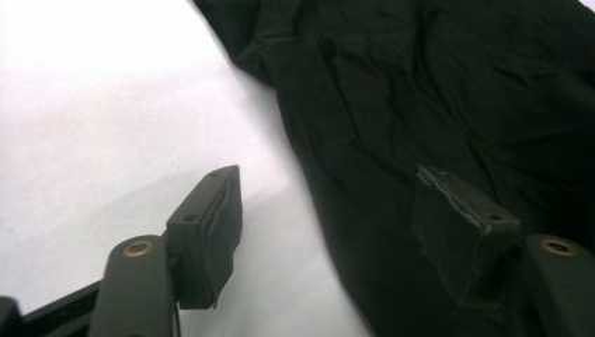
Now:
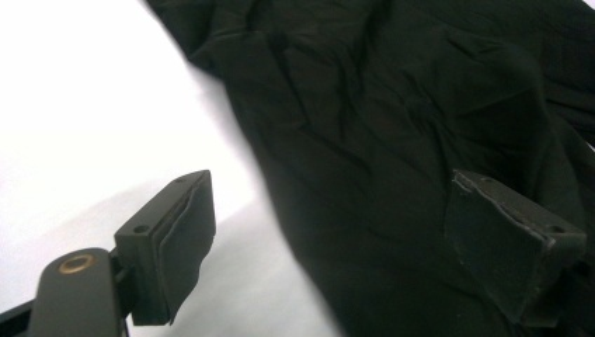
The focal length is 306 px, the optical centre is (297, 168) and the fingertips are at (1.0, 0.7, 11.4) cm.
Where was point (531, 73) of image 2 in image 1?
[591, 106]
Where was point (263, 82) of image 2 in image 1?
[314, 91]
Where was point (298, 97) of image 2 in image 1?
[348, 109]
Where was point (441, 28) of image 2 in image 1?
[486, 50]
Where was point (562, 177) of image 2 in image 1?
out of view
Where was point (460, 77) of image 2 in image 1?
[509, 104]
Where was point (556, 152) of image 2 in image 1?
out of view
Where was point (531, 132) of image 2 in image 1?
[592, 170]
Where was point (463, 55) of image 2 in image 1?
[512, 80]
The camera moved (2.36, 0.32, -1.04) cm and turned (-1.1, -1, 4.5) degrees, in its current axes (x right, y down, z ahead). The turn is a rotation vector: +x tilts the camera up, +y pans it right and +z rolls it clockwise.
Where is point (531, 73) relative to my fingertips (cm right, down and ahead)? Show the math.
Same point in image 1: (591, 106)
Lens distortion: small
Corrected for the turn = (591, 106) rotated by (1.1, 1, -4.5) degrees = (597, 75)
Disparity in x = 597 − 531 = 66 px
Pixels from centre = 597 − 297 = 300 px
Depth = (focal length × move right − pixels from centre × move ahead) ÷ disparity = (306 × 2.36 − 300 × (-1.04)) ÷ 66 = (722.16 − (-312)) ÷ 66 = 1034.16 ÷ 66 = 15.7 cm
Right of the camera ≈ 12.2 cm
Down from the camera ≈ -4.9 cm
Offset = (right, down, depth) − fingertips = (12.2, -4.9, 15.7) − (1.0, 0.7, 11.4) = (11.2, -5.6, 4.3) cm
Would the fingertips close on that exact spot? no
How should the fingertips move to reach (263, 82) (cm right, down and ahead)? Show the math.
Same point in image 1: (314, 91)
Lens distortion: small
Corrected for the turn = (314, 91) rotated by (1.1, 1, -4.5) degrees = (313, 83)
Disparity in x = 313 − 263 = 50 px
Pixels from centre = 313 − 297 = 16 px
Depth = (focal length × move right − pixels from centre × move ahead) ÷ disparity = (306 × 2.36 − 16 × (-1.04)) ÷ 50 = (722.16 − (-16.64)) ÷ 50 = 738.8 ÷ 50 = 14.8 cm
Right of the camera = (x − centre x) × depth ÷ focal length = (263 − 297) × 14.8 ÷ 306 = -1.6 cm
Down from the camera = (y − centre y) × depth ÷ focal length = (82 − 168) × 14.8 ÷ 306 = -4.2 cm
Offset = (right, down, depth) − fingertips = (-1.6, -4.2, 14.8) − (1.0, 0.7, 11.4) = (-2.6, -4.9, 3.4) cm
Would the fingertips close on that exact spot? no
